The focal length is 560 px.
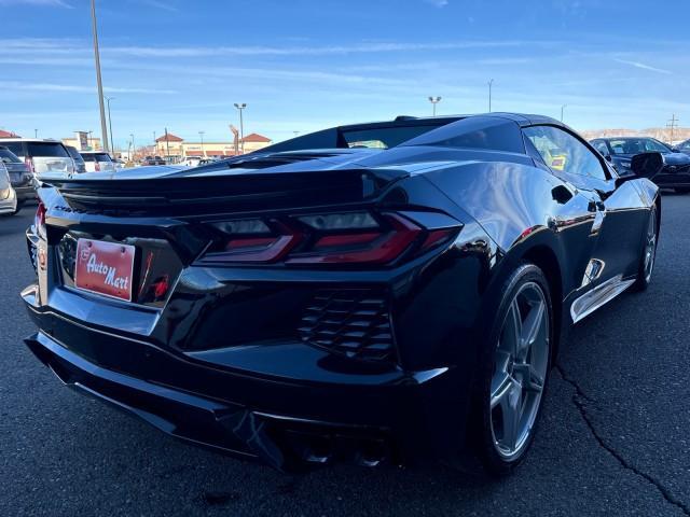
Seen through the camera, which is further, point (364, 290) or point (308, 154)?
point (308, 154)

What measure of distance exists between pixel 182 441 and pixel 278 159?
1.17 meters

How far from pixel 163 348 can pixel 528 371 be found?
1.41 meters

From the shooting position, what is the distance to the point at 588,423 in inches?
98.9

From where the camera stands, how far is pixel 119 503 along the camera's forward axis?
2.01 metres

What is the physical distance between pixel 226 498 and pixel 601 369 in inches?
84.8

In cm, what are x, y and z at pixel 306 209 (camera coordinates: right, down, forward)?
(-11, -14, 158)

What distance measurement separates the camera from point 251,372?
1593mm

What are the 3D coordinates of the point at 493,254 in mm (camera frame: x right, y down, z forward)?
(475, -12, 1801)

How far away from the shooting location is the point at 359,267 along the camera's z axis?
1.53 metres

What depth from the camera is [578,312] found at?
9.59ft

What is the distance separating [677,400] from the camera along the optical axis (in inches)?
107

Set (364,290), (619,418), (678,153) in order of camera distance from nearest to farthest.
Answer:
(364,290)
(619,418)
(678,153)

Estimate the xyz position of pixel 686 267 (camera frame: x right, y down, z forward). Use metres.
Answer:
(3.39, 0.09, 5.59)

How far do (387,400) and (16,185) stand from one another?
1308cm

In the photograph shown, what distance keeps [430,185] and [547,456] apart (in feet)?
4.25

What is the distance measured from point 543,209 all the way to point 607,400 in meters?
1.12

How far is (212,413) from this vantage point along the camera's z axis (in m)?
1.67

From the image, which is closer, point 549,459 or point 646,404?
point 549,459

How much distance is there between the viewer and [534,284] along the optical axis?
2133mm

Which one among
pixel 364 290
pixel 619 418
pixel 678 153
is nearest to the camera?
pixel 364 290

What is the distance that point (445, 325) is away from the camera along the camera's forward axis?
1626 mm

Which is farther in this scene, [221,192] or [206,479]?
[206,479]
